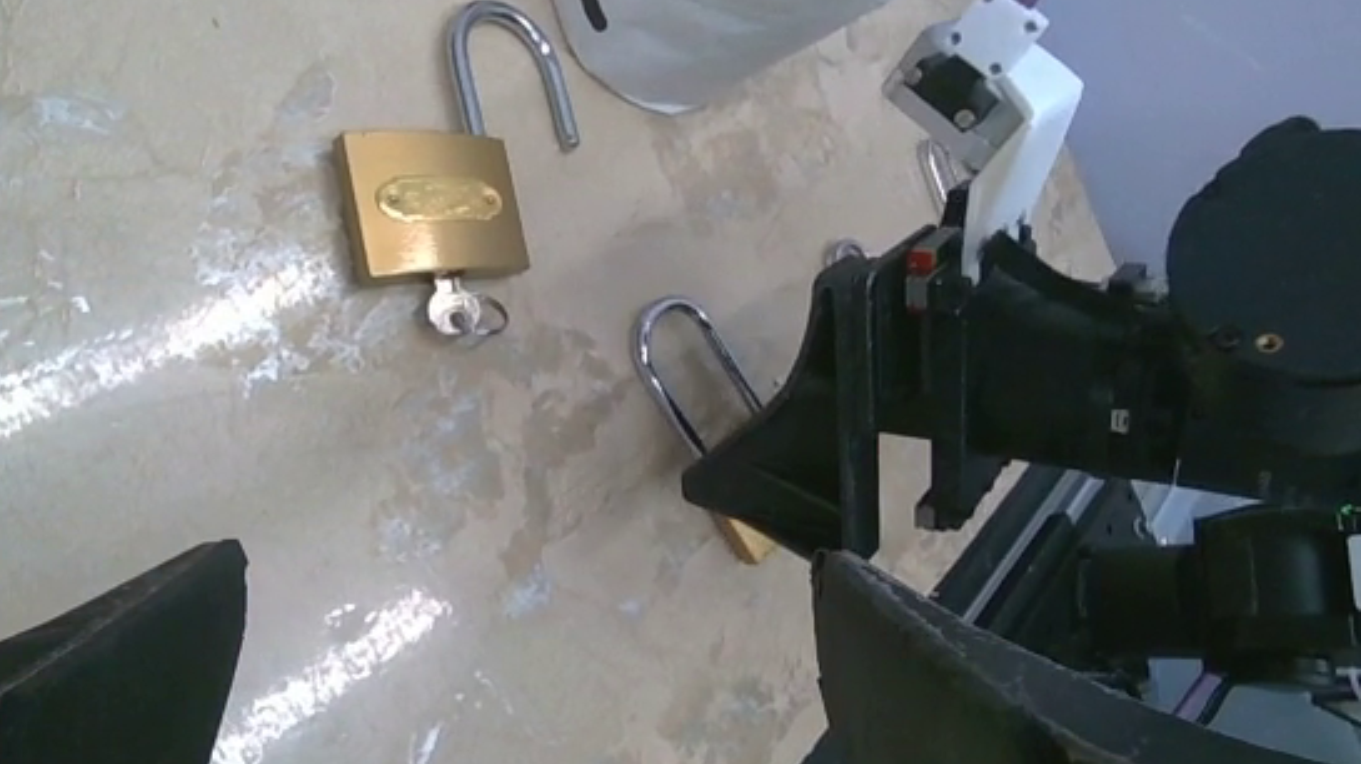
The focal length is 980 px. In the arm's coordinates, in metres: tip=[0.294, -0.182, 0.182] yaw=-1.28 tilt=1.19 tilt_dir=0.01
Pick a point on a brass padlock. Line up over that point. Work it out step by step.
Brass padlock: at (430, 198)
Going straight down, the gripper lands at: (211, 613)
Gap right in the image ≈ 0.056 m
Gap up in the image ≈ 0.141 m
Image right, in the arm's axes = (cos(yaw), sin(yaw)) = (cos(-1.28), sin(-1.28)) = (0.287, -0.958)
Image up, in the arm's axes = (-sin(yaw), cos(yaw)) = (0.958, 0.287)
Move = gap right × image right + gap up × image up = 0.056 × (0.287, -0.958) + 0.141 × (0.958, 0.287) = (0.151, -0.013) m
Goal = tip + move = (0.294, -0.182) + (0.151, -0.013) = (0.445, -0.195) m
Distance to move = √(0.151² + (-0.013)²) = 0.152 m
Lined up already (within 0.02 m)? 0.152 ≥ 0.02, so no
